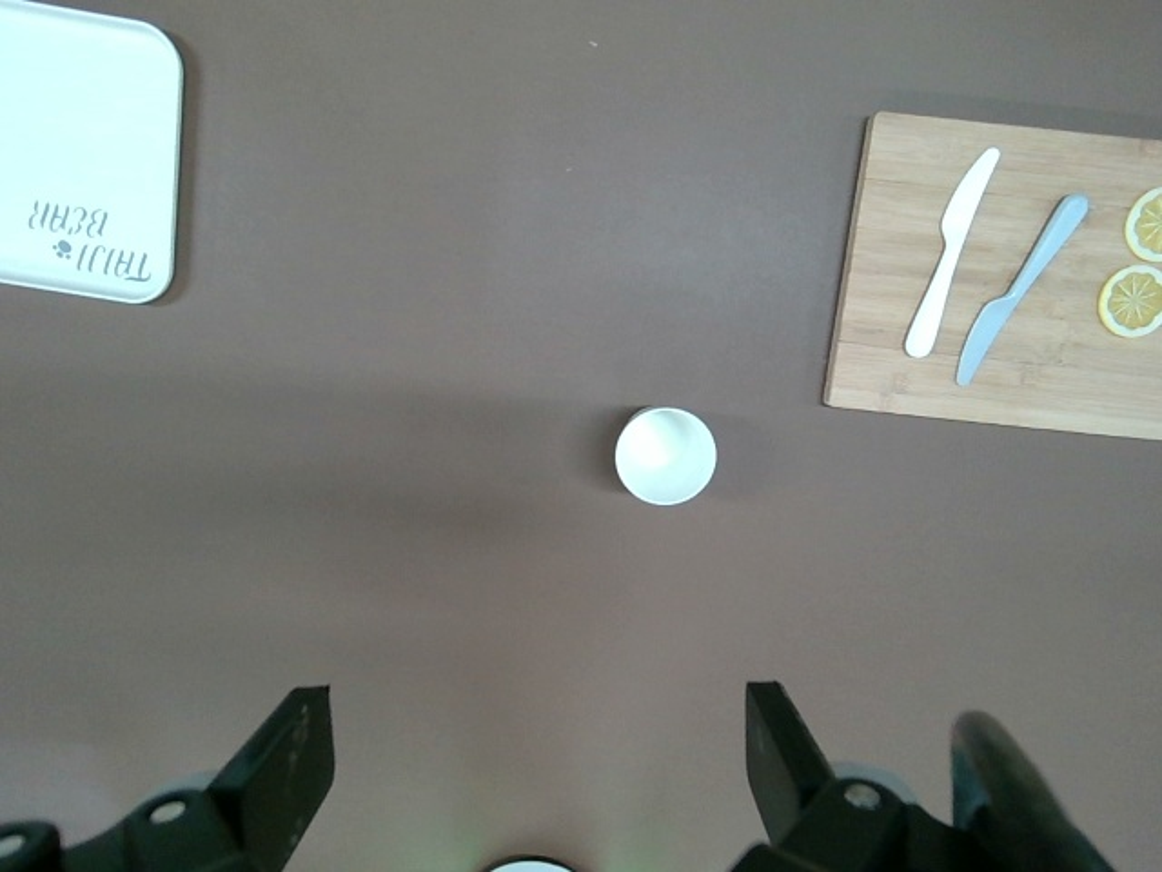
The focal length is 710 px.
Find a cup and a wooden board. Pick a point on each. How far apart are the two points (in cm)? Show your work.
Cup: pixel (663, 455), depth ≈ 54.3 cm
Wooden board: pixel (1055, 371), depth ≈ 59.2 cm
Difference in the image plane ≈ 34.7 cm
Depth difference = 59.2 - 54.3 = 4.9 cm
Straight-line distance = sqrt(difference in the image plane^2 + depth difference^2) = sqrt(34.7^2 + 4.9^2) = 35.0 cm
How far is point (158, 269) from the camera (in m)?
0.590
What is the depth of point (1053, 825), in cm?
9.3
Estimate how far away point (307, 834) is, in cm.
68.7
